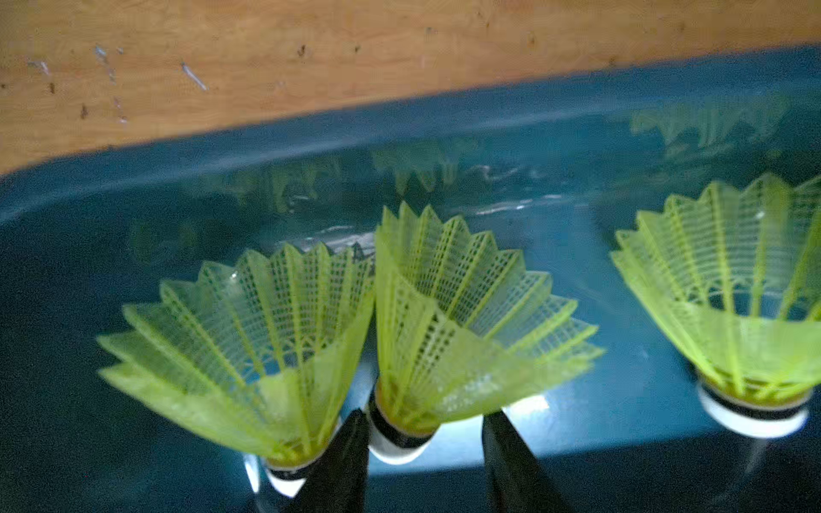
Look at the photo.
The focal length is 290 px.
How far left or right should I steer the arm to line up with the shuttlecock at pixel column 719, row 260? Tell me briefly.
Answer:
Just about 10.2cm to the right.
What's the remaining forward stroke to the shuttlecock at pixel column 719, row 260? Tell me briefly.
Answer:
Around 2.4cm to go.
